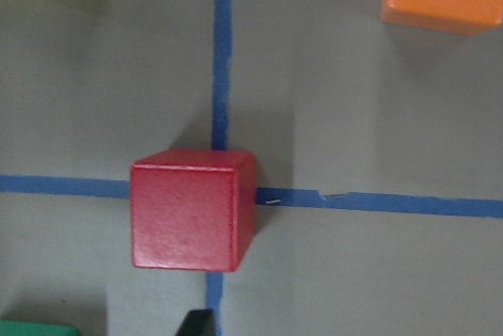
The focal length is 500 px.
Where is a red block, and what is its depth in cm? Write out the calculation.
Position in the image: (192, 196)
Edges: (131, 207), (253, 212)
Size in the image = sqrt((253 - 131)**2 + (212 - 207)**2) = 122 px
True size ~ 5.9 cm
Distance from the camera = focal length * true size / size in the image = 500 * 5.9 / 122 = 24.2 cm
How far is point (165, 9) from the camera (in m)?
0.26
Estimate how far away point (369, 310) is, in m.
0.28
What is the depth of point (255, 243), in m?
0.28
